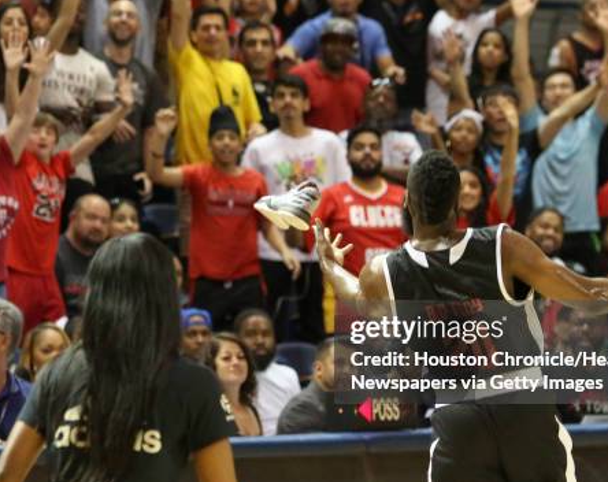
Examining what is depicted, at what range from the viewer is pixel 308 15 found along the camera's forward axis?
91.3ft

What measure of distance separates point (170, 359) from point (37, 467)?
6.10 m

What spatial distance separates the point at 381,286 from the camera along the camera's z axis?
485 inches

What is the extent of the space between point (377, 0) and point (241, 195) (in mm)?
5506

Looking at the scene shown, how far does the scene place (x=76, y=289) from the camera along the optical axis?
21.4m

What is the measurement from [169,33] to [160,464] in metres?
16.6

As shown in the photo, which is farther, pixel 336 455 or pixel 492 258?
pixel 336 455

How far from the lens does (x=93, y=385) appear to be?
28.7ft

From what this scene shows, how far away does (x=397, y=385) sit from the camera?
16.0m

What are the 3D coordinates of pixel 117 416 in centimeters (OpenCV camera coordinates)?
(-47, 45, 863)

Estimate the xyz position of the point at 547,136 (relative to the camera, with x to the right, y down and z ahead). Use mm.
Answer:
(1841, -793, 25808)

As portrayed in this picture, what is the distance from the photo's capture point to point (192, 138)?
24.1m

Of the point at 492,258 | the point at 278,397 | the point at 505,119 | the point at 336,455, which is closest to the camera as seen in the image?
the point at 492,258

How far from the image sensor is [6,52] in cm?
2168

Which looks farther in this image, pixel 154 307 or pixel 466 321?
pixel 466 321

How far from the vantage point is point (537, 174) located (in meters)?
25.8

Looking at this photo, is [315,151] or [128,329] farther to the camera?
[315,151]

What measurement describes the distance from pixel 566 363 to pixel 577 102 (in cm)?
797

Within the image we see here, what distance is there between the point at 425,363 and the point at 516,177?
12671 millimetres

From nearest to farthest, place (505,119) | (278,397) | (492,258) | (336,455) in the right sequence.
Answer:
(492,258) → (336,455) → (278,397) → (505,119)

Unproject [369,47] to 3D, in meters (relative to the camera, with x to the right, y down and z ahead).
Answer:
(0.51, -1.51, 26.49)

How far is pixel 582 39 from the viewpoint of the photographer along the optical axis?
28.6m

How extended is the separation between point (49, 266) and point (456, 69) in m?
5.41
